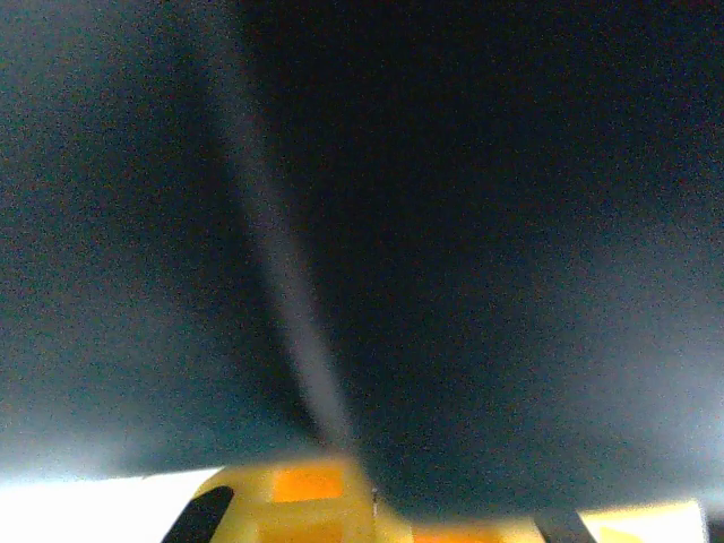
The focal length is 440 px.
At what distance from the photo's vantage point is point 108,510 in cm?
11.3

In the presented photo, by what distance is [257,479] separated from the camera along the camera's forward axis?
0.216 ft

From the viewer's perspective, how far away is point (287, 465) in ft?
0.23

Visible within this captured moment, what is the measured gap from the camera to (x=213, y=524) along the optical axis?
5.6 cm

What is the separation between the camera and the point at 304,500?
60 mm

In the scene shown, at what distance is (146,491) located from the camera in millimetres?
127

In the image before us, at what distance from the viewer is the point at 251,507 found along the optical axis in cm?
5.9

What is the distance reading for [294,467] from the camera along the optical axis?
71 millimetres

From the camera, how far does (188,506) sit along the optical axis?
0.06 m

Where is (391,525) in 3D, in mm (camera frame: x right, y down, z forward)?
(3, 32, 56)
